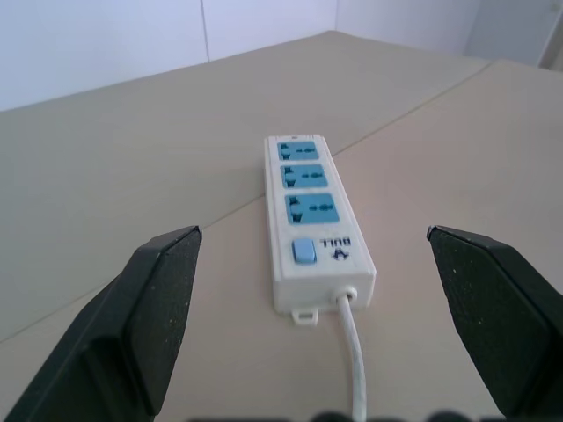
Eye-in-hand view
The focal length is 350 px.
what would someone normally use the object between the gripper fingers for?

it's used to plug several electrical devices into one power source.

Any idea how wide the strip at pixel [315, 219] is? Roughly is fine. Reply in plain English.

About 2 inches, judging by the image.

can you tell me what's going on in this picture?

a white power strip with blue sockets lies on a beige surface between two black gripper fingers.

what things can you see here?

a power strip with a cord, a tabletop, black gripper fingers

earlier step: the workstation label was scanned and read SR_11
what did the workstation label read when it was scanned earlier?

SR_11

